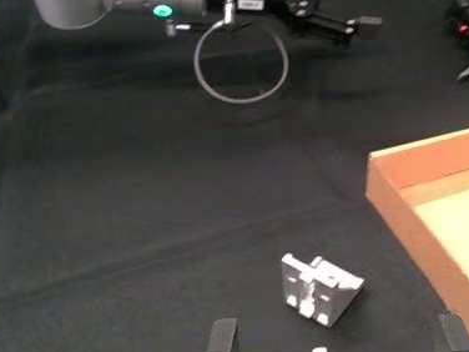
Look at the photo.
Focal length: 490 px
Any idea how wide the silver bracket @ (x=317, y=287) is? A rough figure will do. 4cm, roughly.
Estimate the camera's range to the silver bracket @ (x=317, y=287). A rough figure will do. I'd say 27cm.
